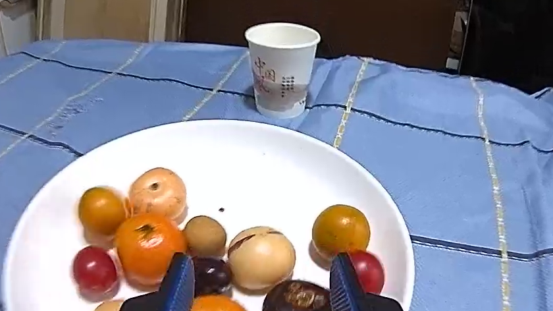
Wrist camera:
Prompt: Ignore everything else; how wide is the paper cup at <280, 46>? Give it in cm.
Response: About 5.8 centimetres

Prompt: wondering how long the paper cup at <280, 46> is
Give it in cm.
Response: About 10.3 centimetres

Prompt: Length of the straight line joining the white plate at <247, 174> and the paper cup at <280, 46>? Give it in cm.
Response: About 12.6 centimetres

